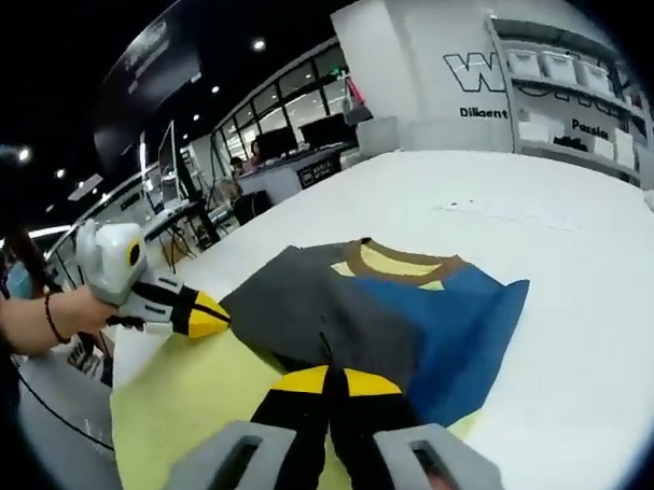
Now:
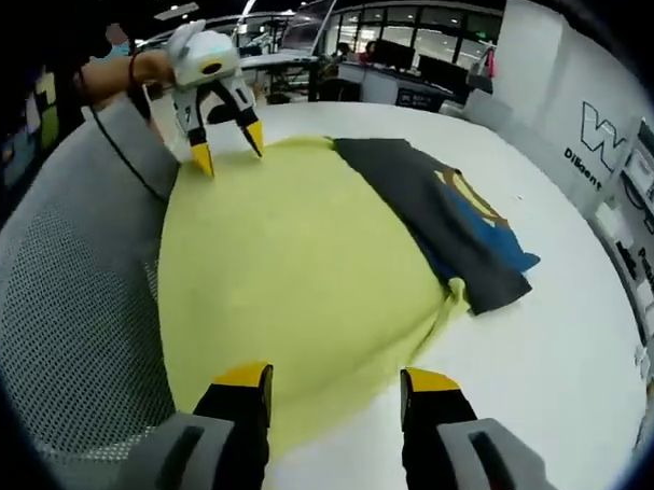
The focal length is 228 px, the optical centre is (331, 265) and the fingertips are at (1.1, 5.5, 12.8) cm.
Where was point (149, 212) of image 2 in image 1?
[109, 470]
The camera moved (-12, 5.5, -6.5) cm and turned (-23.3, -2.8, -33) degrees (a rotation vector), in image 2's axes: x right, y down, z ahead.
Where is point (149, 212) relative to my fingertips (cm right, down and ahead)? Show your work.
Same point in image 1: (109, 470)
Lens distortion: too large to triangulate
Estimated depth ≈ 19.3 cm
Right of the camera ≈ -20.8 cm
Down from the camera ≈ -6.0 cm
From the fingertips = (right, down, depth) - fingertips = (-20.8, -6.0, 19.3) - (1.1, 5.5, 12.8) = (-21.9, -11.5, 6.5) cm
Between the fingers? no
